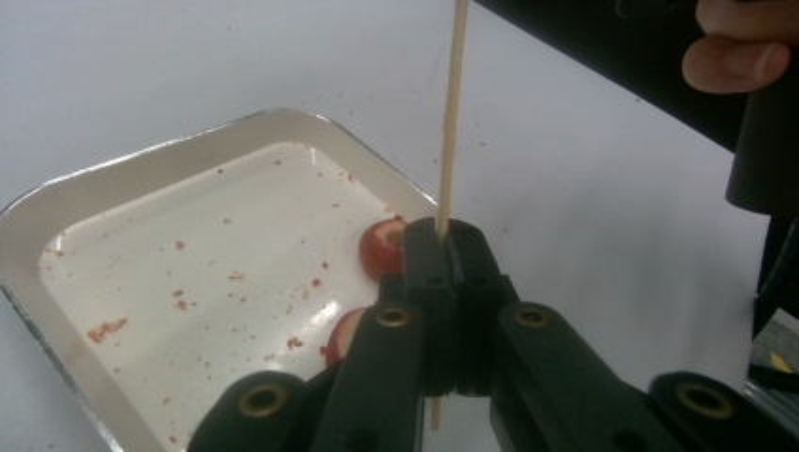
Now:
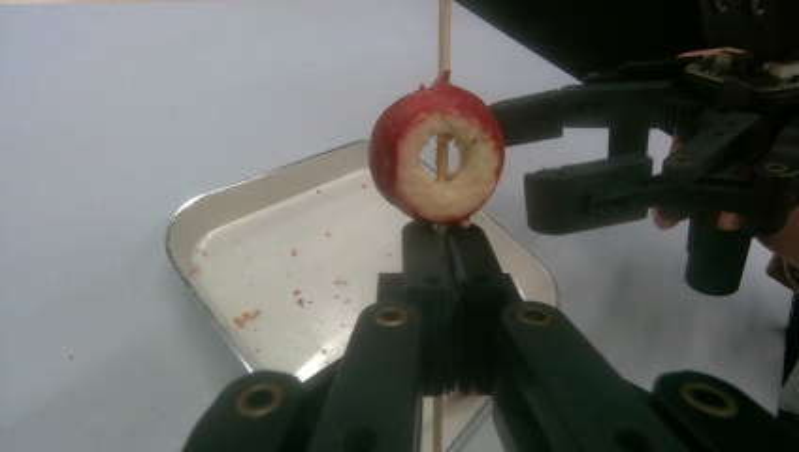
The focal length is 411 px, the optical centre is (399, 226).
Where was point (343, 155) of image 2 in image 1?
[254, 126]
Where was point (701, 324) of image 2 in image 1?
[667, 297]
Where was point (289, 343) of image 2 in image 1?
[161, 357]
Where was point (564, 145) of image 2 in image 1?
[519, 109]
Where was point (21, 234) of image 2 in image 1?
out of view
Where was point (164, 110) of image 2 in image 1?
[30, 83]
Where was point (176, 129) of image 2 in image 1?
[43, 105]
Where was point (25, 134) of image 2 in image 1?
out of view
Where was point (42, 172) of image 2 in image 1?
out of view
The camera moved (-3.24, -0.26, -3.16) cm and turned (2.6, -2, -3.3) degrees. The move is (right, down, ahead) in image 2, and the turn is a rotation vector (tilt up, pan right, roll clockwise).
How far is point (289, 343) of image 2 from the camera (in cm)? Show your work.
In image 1: (161, 357)
Lens distortion: small
Corrected for the turn = (161, 357) rotated by (-2.6, 2, 3.3) degrees = (169, 361)
Shift in x = 169 − 289 = -120 px
Pixels from centre = 169 − 399 = -230 px
Depth = (focal length × move right − pixels from centre × move ahead) / shift = (411 × (-3.24) − (-230) × (-3.16)) / (-120) = (-1331.64 − 726.8) / (-120) = -2058.44 / (-120) = 17.2 cm
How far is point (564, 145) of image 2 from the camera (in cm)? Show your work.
In image 1: (519, 109)
Lens distortion: small
Corrected for the turn = (519, 109) rotated by (-2.6, 2, 3.3) degrees = (539, 135)
Shift in x = 539 − 564 = -25 px
Pixels from centre = 539 − 399 = 140 px
Depth = (focal length × move right − pixels from centre × move ahead) / shift = (411 × (-3.24) − 140 × (-3.16)) / (-25) = (-1331.64 − (-442.4)) / (-25) = -889.24 / (-25) = 35.6 cm
